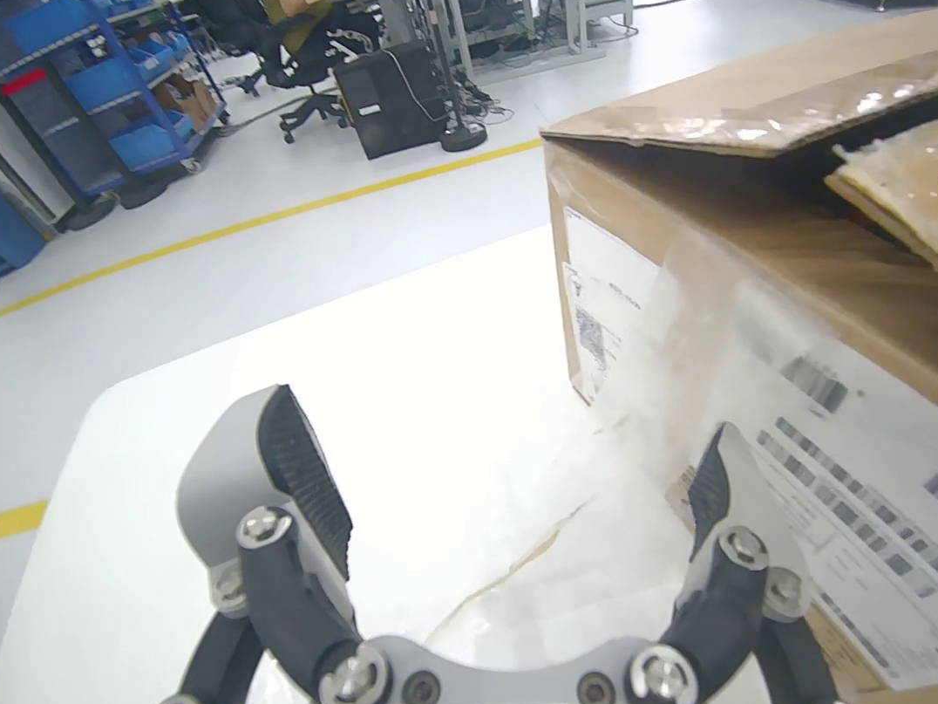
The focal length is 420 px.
**Question:** Could you tell me the width of the black computer tower?
**Answer:** Best guess: 0.51 m.

